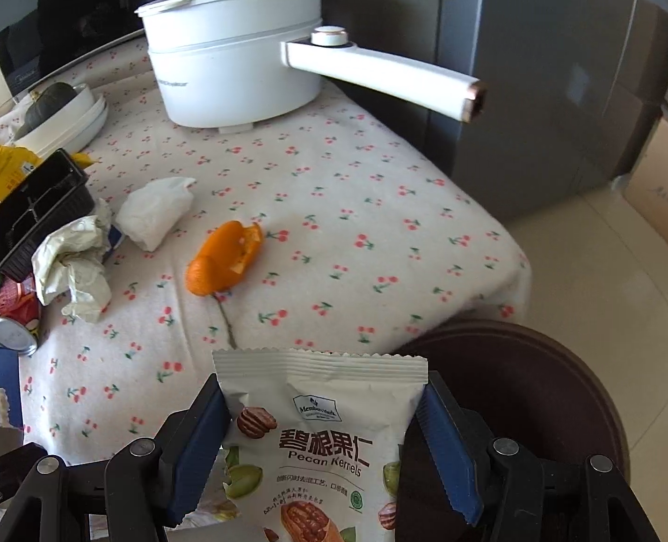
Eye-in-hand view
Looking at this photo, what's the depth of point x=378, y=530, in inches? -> 3.4in
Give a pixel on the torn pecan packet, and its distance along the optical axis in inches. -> x=325, y=441, 4.1in
